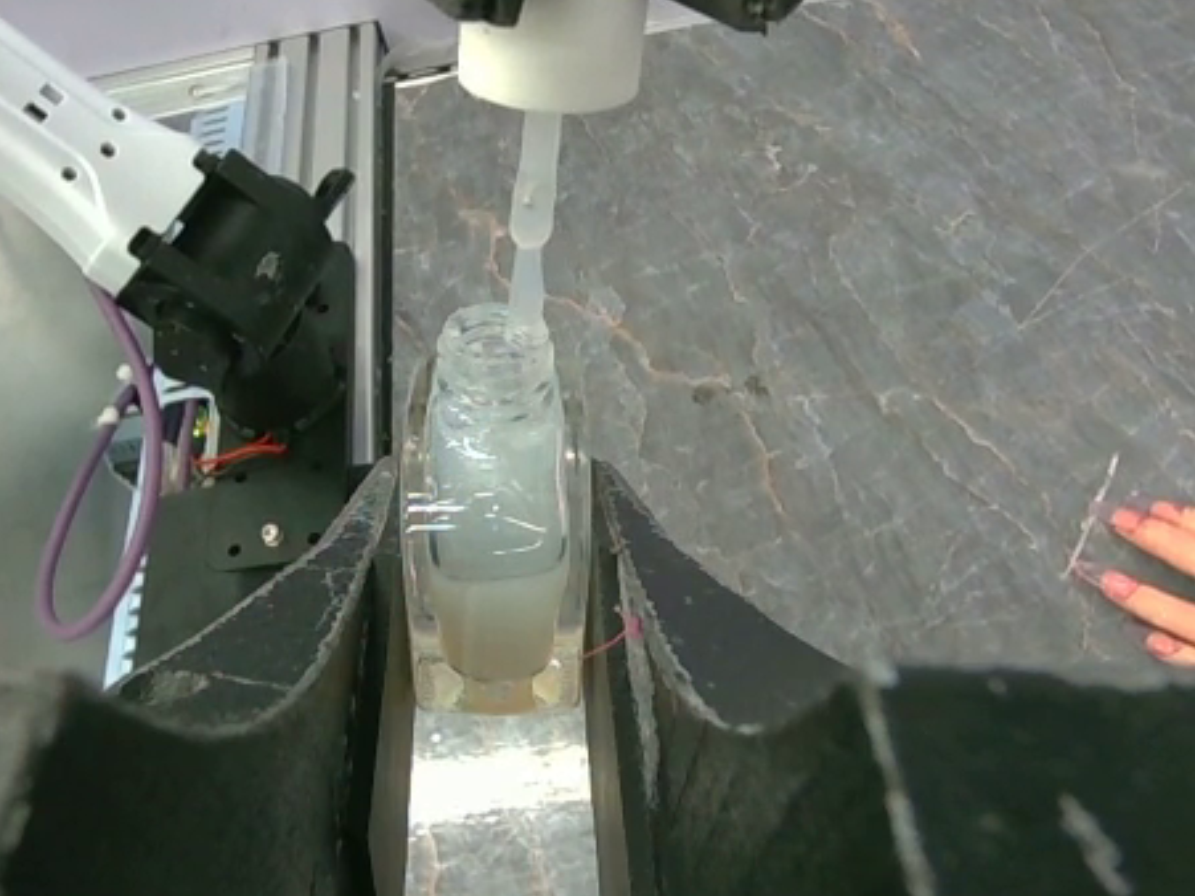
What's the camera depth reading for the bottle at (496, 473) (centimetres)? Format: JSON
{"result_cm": 11.1}
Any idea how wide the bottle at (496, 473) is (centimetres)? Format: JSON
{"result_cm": 2.0}
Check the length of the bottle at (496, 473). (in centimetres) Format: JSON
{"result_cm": 4.7}
